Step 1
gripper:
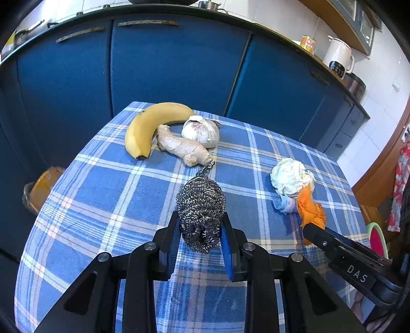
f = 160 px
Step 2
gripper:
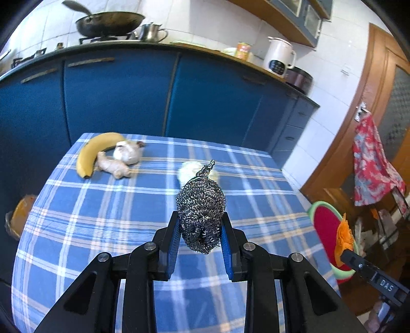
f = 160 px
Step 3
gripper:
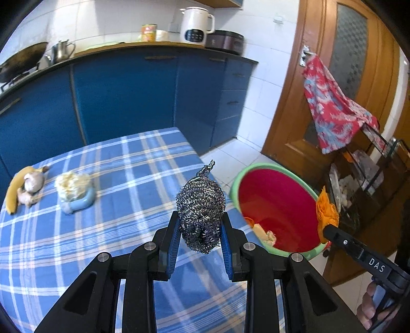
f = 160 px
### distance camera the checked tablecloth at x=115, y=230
0.192 metres

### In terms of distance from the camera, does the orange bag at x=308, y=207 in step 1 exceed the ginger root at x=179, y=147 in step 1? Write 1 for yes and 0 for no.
0

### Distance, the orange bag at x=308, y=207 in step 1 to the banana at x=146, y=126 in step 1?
0.223 metres

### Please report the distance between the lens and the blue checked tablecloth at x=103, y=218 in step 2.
0.192 metres

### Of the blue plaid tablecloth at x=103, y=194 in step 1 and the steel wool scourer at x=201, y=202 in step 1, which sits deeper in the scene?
The blue plaid tablecloth

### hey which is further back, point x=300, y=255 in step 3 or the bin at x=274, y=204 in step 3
The bin at x=274, y=204 in step 3

